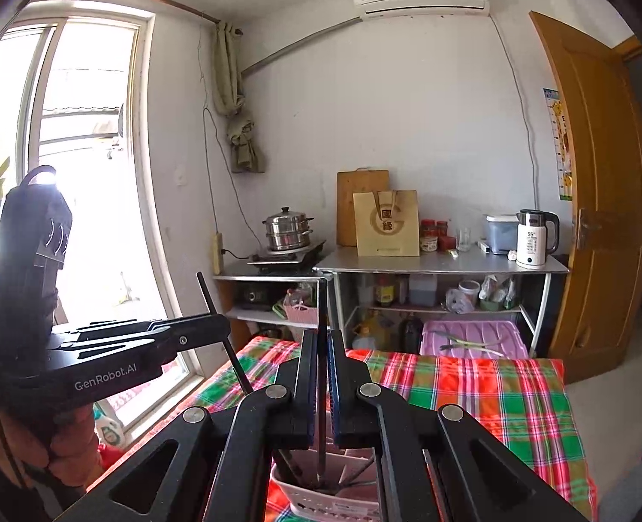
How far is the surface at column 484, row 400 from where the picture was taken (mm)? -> 364 mm
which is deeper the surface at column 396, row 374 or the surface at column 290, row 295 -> the surface at column 290, row 295
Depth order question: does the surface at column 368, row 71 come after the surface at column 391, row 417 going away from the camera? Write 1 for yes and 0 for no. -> 1
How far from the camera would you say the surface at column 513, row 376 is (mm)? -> 393 mm
